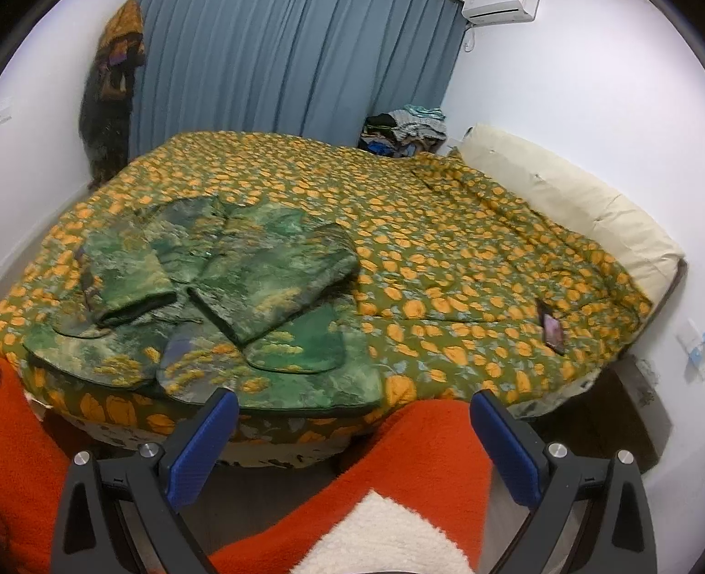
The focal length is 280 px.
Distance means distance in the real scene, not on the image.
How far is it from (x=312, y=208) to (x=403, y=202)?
0.45 metres

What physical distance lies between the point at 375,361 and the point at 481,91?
8.188 ft

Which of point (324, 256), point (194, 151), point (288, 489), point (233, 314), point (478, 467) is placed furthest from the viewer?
point (194, 151)

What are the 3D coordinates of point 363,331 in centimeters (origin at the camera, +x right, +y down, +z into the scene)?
(1.7, 6.7, 42.6)

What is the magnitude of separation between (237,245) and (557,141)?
5.715 ft

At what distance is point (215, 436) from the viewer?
91 mm

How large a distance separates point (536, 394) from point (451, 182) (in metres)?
1.20

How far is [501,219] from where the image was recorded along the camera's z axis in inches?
44.29

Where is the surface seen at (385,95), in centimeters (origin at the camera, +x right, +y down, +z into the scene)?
(31.6, -186.7, 226.2)

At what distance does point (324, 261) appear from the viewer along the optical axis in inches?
18.78

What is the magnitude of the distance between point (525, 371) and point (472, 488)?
39.3 centimetres

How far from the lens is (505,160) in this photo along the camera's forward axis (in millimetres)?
1351

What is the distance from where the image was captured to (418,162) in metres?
1.68

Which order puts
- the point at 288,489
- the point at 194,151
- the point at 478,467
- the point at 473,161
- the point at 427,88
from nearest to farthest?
the point at 478,467 < the point at 288,489 < the point at 194,151 < the point at 473,161 < the point at 427,88

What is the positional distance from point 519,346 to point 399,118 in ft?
8.15

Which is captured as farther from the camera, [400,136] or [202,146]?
[400,136]

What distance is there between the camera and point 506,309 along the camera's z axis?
0.65 m

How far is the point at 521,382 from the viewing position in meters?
0.48

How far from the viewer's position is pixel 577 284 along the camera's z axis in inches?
30.13

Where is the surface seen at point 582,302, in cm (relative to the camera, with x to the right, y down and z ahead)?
(77.4, 3.7, 71.4)

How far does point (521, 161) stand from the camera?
1.25 m

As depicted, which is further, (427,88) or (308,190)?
(427,88)

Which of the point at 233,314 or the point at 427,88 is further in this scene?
the point at 427,88
